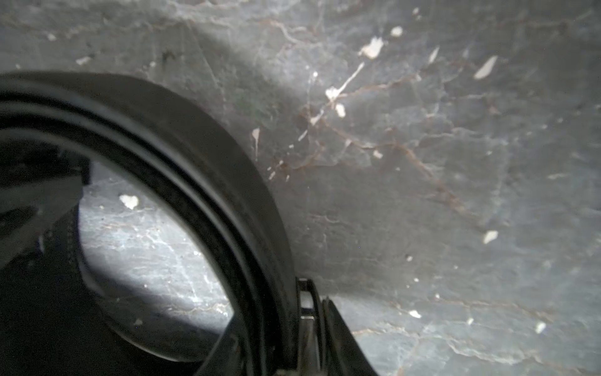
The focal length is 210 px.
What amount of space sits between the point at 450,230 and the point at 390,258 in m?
0.03

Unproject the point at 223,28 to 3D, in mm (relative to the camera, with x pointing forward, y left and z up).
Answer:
(71, 23, 50)

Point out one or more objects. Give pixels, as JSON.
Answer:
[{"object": "buckle", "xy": [305, 302]}]

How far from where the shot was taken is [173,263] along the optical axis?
105 millimetres

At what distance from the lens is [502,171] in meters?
0.08

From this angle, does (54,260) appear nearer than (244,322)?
No

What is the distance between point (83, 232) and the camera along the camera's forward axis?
0.335 feet

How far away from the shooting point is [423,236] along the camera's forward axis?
3.56 inches

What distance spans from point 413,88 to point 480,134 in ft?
0.10

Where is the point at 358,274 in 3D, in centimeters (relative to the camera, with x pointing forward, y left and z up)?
(9.9, -3.1, -3.7)

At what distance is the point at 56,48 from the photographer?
0.08 m

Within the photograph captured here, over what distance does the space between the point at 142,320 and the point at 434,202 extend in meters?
0.16

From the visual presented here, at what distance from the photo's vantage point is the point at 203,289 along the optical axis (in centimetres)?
10.8

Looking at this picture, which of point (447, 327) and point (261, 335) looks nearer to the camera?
point (261, 335)

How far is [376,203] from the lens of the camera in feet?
0.29

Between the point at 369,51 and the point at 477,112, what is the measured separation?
0.04m

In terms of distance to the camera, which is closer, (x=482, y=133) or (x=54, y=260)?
(x=482, y=133)

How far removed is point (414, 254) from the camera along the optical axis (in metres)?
0.09
